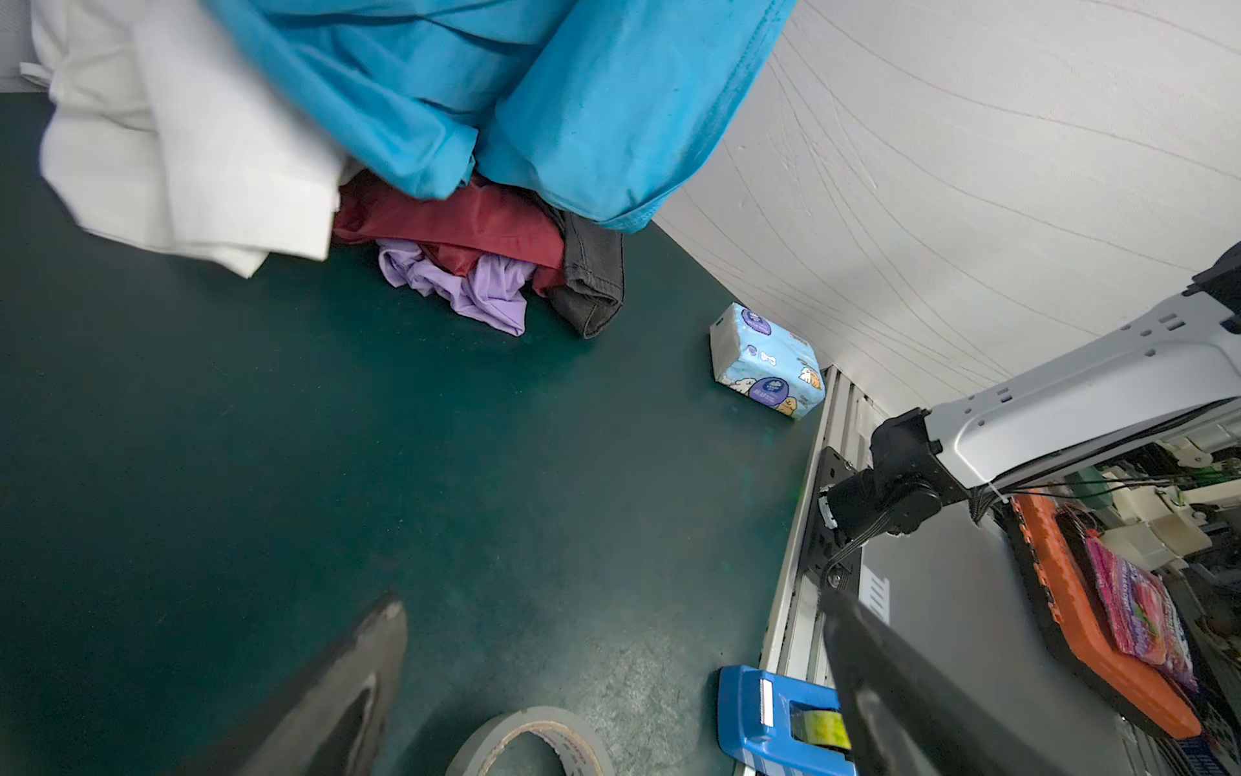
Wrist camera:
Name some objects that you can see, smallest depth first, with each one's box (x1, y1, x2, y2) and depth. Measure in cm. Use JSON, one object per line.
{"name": "red cloth", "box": [334, 171, 564, 294], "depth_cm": 36.5}
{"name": "purple cloth", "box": [377, 239, 536, 336], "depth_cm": 41.5}
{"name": "dark grey cloth", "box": [547, 211, 624, 339], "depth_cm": 43.9}
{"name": "blue tissue pack", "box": [710, 303, 825, 419], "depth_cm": 53.8}
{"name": "orange plastic case", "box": [1009, 495, 1202, 739], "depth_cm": 59.0}

